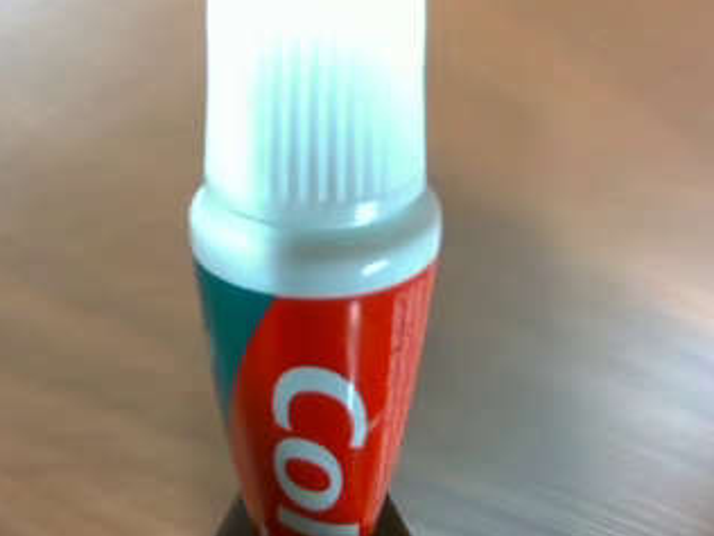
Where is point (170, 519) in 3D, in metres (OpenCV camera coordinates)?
(-0.052, 0.070, 0.201)

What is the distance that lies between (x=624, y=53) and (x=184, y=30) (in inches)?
4.42

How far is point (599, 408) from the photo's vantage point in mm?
220

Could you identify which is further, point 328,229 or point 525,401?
point 525,401

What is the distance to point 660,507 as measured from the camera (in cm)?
23.5

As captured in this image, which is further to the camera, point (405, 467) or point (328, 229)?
point (405, 467)

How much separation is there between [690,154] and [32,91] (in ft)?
0.56

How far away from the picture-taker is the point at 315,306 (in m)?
0.06

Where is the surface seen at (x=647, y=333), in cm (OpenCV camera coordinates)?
(8.4, 1.9, 21.7)

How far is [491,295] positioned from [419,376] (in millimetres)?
30

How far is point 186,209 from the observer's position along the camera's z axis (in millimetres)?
179

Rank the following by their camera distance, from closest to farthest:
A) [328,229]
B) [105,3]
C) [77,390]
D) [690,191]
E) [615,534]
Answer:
1. [328,229]
2. [105,3]
3. [77,390]
4. [690,191]
5. [615,534]

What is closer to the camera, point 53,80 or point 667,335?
point 53,80

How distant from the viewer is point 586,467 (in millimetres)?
225

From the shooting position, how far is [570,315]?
0.21 metres

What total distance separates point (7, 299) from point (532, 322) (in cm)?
13.9

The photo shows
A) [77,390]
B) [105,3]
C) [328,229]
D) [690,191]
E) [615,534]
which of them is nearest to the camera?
[328,229]

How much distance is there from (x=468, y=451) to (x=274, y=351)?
0.536ft

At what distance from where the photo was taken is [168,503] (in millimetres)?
200

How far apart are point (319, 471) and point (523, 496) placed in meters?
0.17

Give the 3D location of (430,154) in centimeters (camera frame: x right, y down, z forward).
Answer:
(1.8, -2.9, 18.9)

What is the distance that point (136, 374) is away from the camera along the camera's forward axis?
0.19 metres

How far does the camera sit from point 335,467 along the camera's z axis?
0.218 feet
